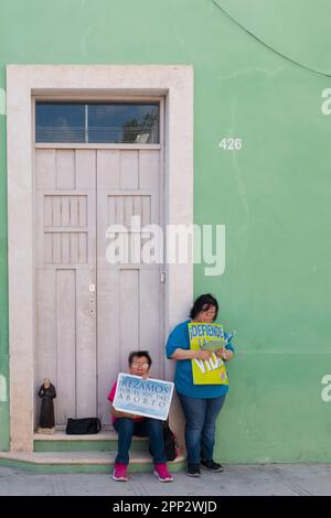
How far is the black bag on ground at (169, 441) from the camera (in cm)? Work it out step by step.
Edges: (165, 421), (173, 461)
Real size ≈ 32.6 cm
Size in pixels = √((173 - 165)² + (461 - 421)²) = 41 px
Focal length ≈ 830 px
Depth = focal length · real size / size in pixels = 830 · 32.6 / 41 = 660.0 cm
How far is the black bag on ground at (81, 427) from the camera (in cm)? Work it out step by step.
Edges: (65, 426), (101, 425)
Real size ≈ 29.8 cm
Size in pixels = √((101 - 65)² + (426 - 425)²) = 36 px
Depth = focal length · real size / size in pixels = 830 · 29.8 / 36 = 687.1 cm
